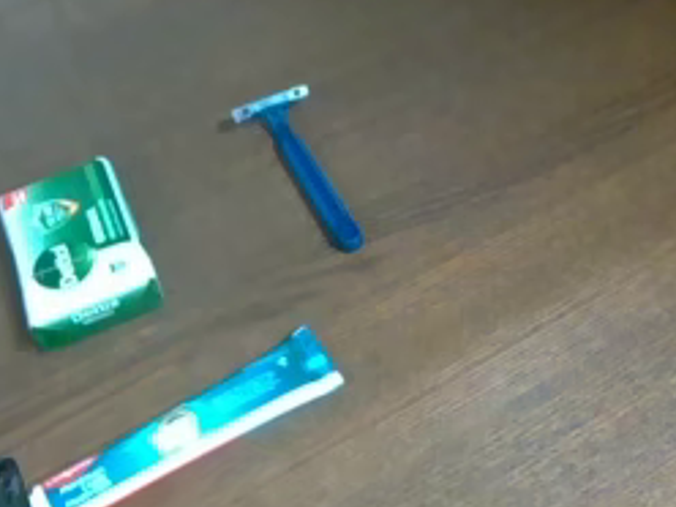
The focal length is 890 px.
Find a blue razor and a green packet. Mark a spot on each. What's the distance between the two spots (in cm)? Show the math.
Blue razor: at (265, 107), depth ≈ 49.8 cm
Green packet: at (85, 271), depth ≈ 40.2 cm
Gap in the image plane ≈ 10.3 cm
Depth gap = 49.8 − 40.2 = 9.6 cm
Straight-line distance = √(gap in the image plane² + depth gap²) = √(10.3² + 9.6²) = 14.1 cm
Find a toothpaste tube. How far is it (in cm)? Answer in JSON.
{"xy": [290, 377], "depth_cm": 38.4}
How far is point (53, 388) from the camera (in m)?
0.393
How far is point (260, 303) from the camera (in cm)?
42.1
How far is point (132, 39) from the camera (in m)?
0.556
